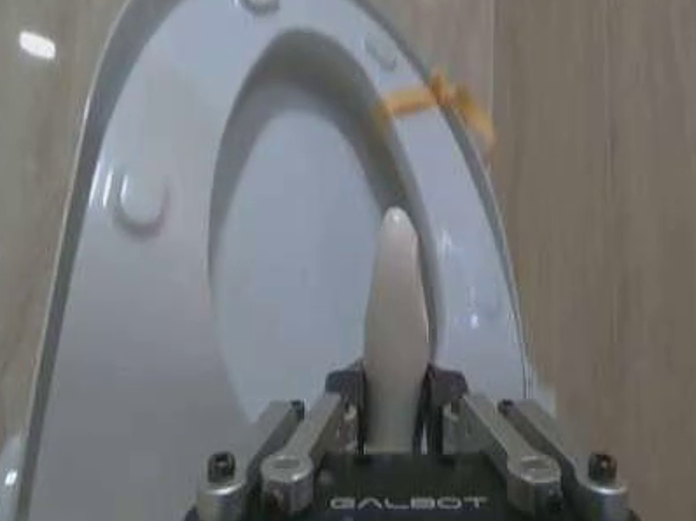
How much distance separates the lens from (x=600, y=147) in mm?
812

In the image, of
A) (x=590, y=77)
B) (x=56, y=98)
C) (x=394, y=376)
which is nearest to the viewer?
(x=394, y=376)

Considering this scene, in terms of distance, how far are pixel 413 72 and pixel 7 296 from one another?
1.496 feet

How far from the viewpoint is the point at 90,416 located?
0.353 metres

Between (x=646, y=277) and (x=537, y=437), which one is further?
(x=646, y=277)

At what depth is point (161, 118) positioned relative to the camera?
423 mm

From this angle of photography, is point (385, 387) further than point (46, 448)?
No

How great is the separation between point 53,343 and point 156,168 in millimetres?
111

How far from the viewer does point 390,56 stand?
0.578 metres

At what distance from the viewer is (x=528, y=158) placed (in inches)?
37.21

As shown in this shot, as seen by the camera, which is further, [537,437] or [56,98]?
[56,98]

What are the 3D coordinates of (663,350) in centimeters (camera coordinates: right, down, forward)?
(38.6, 8.3, 68.2)

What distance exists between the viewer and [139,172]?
39.3 centimetres

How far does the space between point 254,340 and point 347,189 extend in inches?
6.06

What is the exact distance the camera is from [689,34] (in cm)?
70.4

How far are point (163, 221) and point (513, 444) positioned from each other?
1.009 feet

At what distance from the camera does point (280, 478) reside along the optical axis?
0.412 feet

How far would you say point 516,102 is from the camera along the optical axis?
0.992 m

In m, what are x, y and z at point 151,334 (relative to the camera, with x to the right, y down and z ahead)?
(-0.127, 0.035, 0.369)

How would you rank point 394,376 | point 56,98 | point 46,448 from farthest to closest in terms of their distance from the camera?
point 56,98 > point 46,448 > point 394,376

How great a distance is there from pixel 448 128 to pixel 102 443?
38.9 centimetres

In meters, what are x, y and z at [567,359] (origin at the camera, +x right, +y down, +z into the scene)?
(0.316, 0.107, 0.814)

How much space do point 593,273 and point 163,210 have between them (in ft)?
2.047
